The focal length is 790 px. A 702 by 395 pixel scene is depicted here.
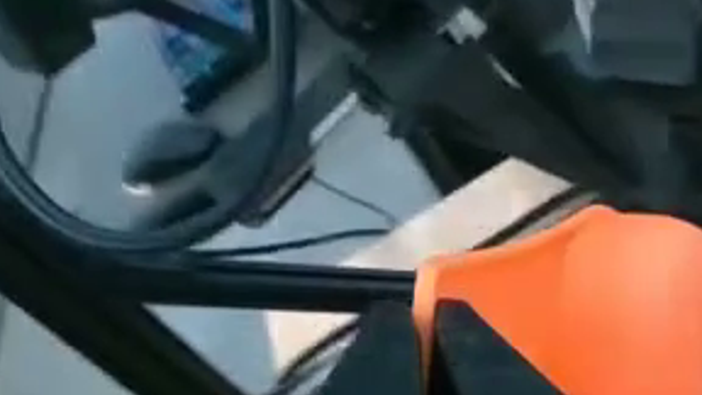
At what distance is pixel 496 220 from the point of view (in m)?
0.622

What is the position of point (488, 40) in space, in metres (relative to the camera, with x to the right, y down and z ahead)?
(0.042, -0.048, 0.243)

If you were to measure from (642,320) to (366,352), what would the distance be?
5.5cm

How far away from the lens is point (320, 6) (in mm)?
241

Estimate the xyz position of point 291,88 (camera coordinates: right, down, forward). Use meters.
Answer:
(-0.017, -0.030, 0.220)

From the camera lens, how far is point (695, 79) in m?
0.404

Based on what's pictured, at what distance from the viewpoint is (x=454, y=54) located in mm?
231

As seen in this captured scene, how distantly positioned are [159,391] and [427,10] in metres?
0.331

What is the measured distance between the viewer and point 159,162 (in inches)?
31.17

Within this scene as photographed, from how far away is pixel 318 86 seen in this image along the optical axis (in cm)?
24.6

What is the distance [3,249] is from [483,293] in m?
0.335

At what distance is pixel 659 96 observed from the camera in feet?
1.394

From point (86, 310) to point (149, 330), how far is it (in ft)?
0.144

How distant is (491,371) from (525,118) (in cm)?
17.3

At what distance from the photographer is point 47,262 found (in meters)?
0.407

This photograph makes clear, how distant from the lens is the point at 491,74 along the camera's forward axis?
236 millimetres

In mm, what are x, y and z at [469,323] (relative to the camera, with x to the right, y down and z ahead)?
(14, 15, 97)
